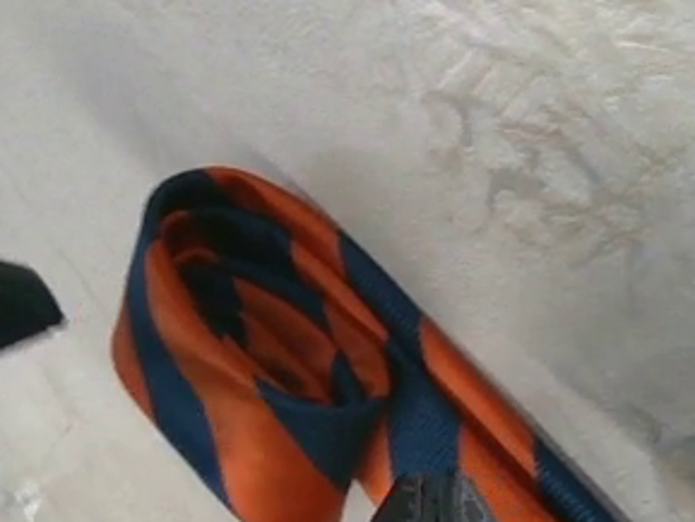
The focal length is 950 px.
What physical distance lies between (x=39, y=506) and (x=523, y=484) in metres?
0.218

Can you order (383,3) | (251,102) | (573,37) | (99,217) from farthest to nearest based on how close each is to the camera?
1. (99,217)
2. (251,102)
3. (383,3)
4. (573,37)

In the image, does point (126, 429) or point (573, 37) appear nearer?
point (573, 37)

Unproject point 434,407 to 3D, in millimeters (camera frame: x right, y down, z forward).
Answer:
(17, 29, 185)

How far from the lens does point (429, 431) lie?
18.5cm

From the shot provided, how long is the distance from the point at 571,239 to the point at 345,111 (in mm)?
57

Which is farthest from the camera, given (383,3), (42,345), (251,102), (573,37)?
(42,345)

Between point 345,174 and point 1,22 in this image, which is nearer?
point 345,174

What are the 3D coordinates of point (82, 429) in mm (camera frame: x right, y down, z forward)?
(-82, 53, 301)

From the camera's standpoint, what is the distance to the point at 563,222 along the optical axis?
0.543 ft

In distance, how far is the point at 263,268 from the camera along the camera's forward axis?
20.4cm

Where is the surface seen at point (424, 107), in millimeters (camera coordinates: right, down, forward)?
(15, -28, 182)

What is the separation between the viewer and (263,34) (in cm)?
20.9

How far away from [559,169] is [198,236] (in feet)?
0.256

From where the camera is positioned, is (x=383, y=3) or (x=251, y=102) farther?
(x=251, y=102)

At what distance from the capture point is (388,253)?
0.196 meters

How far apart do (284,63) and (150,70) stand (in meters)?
0.047

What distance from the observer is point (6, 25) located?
280 millimetres

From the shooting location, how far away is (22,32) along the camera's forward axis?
0.275 metres

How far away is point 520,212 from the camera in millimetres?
171

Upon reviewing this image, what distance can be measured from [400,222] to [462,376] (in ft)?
0.110

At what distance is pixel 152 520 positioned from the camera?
0.284m

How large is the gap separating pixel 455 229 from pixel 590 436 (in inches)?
1.84
